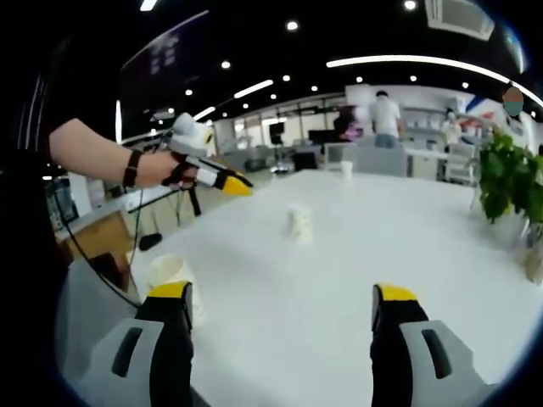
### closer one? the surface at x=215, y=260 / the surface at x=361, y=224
The surface at x=215, y=260.

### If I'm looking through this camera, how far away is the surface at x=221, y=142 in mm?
5007mm.

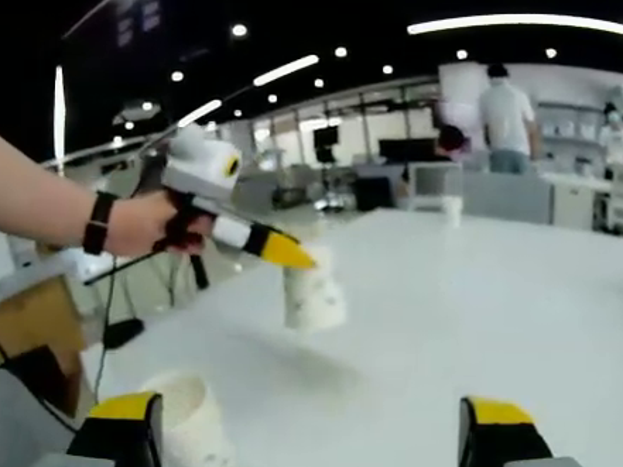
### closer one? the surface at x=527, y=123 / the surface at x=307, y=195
The surface at x=527, y=123.

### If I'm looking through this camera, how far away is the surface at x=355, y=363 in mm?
368mm.

